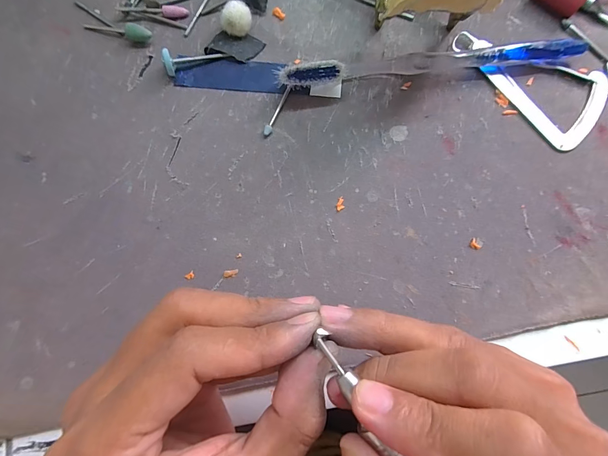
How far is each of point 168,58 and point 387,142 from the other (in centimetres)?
13.9

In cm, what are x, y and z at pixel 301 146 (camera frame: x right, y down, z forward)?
(-0.1, -4.9, 19.4)

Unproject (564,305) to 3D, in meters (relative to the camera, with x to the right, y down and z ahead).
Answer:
(0.142, 0.042, 0.176)

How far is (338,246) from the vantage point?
18.2 cm

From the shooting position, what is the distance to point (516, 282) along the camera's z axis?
0.590ft

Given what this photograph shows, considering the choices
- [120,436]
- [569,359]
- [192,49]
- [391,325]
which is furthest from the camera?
[192,49]

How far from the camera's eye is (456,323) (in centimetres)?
17.4

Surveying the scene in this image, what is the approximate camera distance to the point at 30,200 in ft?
0.598

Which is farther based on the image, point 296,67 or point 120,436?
point 296,67

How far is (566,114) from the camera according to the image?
7.92 inches

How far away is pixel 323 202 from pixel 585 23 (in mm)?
216

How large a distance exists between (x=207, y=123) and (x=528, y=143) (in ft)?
0.641

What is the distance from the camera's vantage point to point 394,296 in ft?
0.581

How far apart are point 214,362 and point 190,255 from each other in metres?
0.092

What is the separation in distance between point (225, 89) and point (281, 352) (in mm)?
165

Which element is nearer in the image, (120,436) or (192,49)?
(120,436)

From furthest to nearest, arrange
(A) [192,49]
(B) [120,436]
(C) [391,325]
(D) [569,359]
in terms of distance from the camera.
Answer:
(A) [192,49]
(D) [569,359]
(C) [391,325]
(B) [120,436]

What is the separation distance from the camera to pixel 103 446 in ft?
0.292

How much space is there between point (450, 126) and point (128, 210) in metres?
0.197

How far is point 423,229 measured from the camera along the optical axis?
0.185 m

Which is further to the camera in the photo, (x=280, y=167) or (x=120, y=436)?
(x=280, y=167)

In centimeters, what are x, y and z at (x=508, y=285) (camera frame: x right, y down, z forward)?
(11.3, 3.2, 17.9)

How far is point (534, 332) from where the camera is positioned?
0.576 ft
